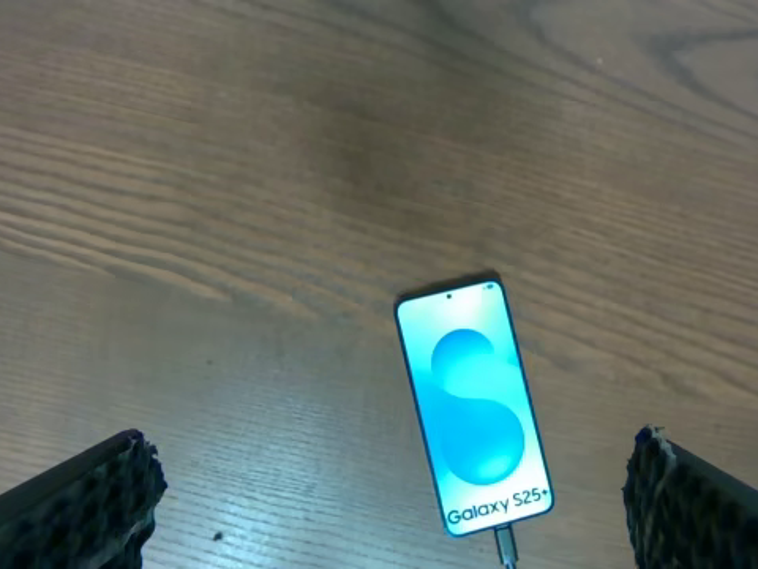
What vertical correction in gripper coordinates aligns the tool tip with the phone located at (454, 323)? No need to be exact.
Move the gripper 10 centimetres down.
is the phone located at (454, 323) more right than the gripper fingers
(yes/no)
yes
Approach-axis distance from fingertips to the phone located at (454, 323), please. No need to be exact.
That'd be 22 centimetres.
